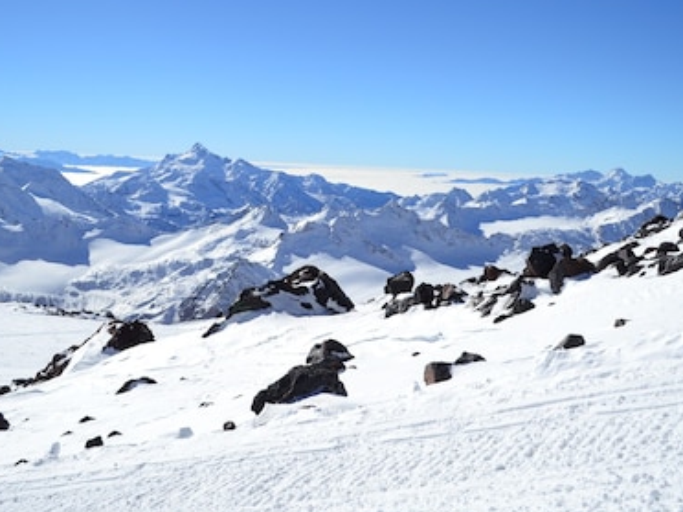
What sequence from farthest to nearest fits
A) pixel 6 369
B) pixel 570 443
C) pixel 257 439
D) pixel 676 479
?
1. pixel 6 369
2. pixel 257 439
3. pixel 570 443
4. pixel 676 479

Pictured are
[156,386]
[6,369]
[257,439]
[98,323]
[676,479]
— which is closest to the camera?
[676,479]

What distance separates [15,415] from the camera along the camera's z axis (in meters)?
21.9

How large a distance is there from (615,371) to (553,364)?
1389 mm

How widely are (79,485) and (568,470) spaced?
8.81 m

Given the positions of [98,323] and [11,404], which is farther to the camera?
[98,323]

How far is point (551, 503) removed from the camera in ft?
24.9

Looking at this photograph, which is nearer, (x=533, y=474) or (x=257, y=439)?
(x=533, y=474)

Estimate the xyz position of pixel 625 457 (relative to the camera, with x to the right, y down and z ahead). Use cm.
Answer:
(382, 271, 825)

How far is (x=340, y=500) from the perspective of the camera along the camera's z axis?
896 centimetres

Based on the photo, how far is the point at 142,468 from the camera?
39.0ft

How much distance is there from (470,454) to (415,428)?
1.67 metres

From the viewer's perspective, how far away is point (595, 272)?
989 inches

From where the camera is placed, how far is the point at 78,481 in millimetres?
11880

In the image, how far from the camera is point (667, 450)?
8.11 m

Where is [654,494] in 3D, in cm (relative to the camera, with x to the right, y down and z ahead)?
(367, 278, 720)

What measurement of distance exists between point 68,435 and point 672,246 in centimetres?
2369

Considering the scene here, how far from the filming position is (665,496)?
7094 mm

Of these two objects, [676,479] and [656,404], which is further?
[656,404]

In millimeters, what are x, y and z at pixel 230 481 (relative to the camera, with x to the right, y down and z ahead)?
(-1872, 3791, 10382)

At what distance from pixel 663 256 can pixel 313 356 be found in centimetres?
1429

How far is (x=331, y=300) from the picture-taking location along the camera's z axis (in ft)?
117

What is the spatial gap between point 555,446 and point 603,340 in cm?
622
